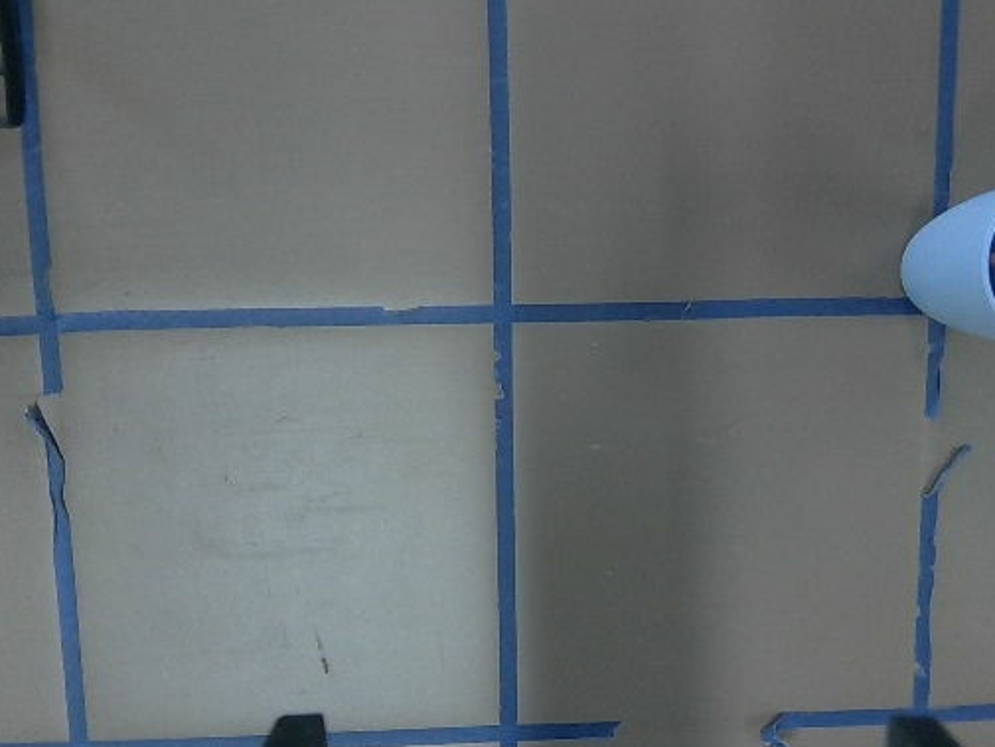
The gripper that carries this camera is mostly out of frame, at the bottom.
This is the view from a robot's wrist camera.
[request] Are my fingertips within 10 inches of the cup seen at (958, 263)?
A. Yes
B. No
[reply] B.
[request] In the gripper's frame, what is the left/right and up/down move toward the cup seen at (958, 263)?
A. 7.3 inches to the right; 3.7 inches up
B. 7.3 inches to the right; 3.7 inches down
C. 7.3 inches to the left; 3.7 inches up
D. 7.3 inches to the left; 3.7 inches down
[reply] A.
